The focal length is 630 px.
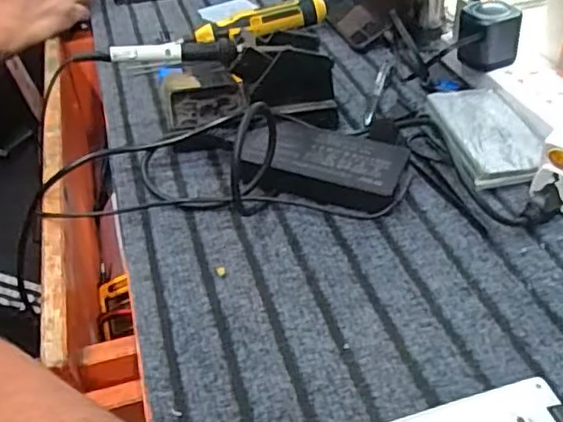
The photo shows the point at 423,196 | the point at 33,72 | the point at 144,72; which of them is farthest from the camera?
the point at 33,72

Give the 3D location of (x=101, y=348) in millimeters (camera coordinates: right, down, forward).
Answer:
(-128, 98, 447)

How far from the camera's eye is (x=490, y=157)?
1.748 ft

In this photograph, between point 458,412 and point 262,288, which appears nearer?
point 458,412

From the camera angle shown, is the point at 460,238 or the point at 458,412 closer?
the point at 458,412

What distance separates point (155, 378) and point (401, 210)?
0.23m

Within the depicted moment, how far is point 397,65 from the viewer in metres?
0.73

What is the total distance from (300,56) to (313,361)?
30.6 centimetres

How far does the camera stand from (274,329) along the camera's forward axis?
42.2cm

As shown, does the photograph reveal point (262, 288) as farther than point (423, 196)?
No

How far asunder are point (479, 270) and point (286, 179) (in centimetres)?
17.0

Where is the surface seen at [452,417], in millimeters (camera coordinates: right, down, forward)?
(94, 114, 344)

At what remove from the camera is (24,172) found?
0.90 meters

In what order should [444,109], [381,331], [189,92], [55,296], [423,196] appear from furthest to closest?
[189,92] → [444,109] → [423,196] → [55,296] → [381,331]

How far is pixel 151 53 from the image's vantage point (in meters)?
0.58

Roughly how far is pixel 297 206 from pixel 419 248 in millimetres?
104

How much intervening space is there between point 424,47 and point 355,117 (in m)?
0.19

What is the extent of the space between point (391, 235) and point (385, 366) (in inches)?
5.00

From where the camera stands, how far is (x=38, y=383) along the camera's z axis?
31.0 cm

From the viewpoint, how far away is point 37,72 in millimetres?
1093

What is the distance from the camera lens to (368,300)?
1.433 feet

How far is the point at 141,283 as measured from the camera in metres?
0.46

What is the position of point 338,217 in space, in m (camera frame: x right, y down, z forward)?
(0.045, 0.005, 0.499)
